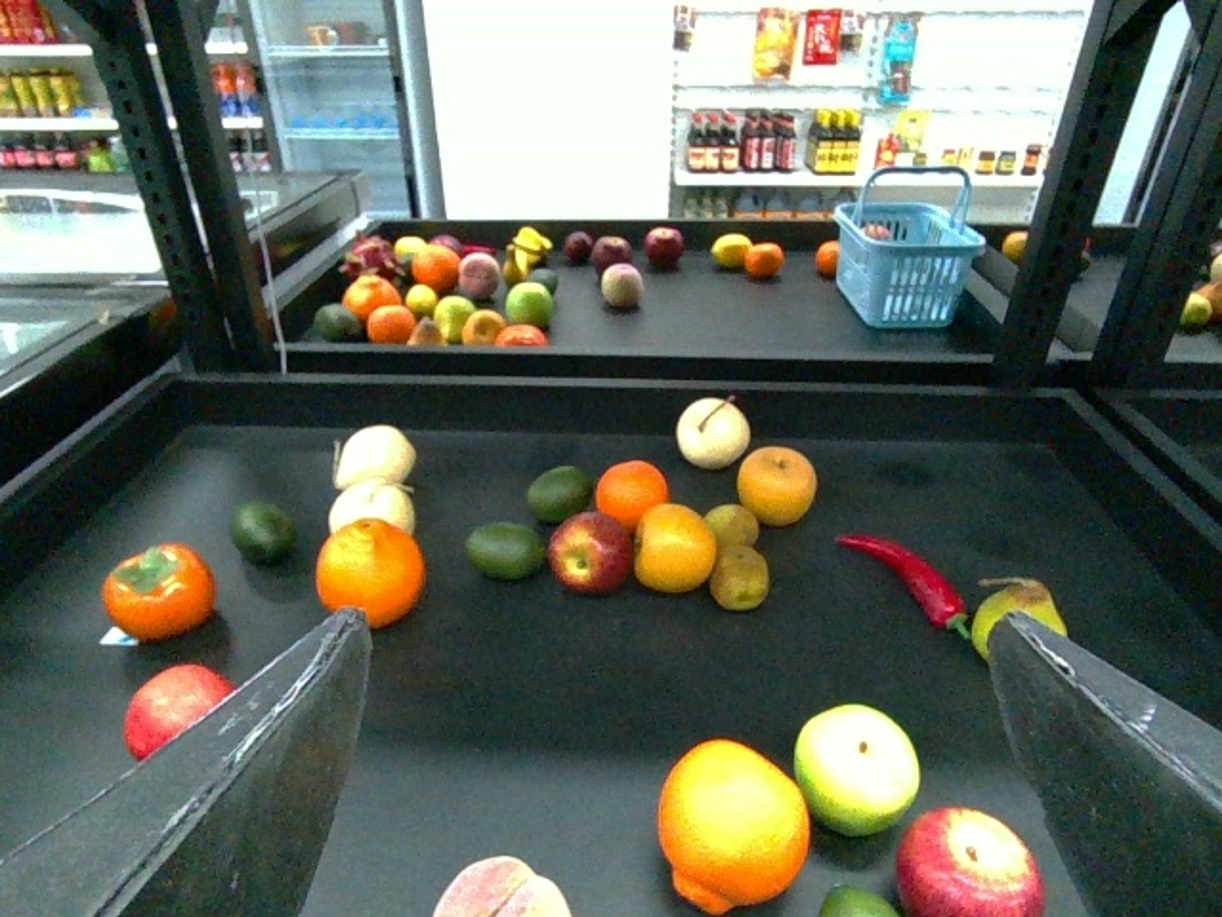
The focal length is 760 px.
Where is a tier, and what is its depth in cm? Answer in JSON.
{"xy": [571, 726], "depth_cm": 60.8}
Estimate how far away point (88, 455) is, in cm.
85.2
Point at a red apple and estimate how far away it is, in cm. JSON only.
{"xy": [590, 553], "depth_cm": 70.9}
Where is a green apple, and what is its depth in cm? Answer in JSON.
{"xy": [858, 768], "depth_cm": 50.4}
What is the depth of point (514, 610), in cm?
72.2
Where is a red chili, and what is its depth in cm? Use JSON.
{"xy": [907, 575], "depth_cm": 74.5}
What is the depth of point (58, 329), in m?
1.001
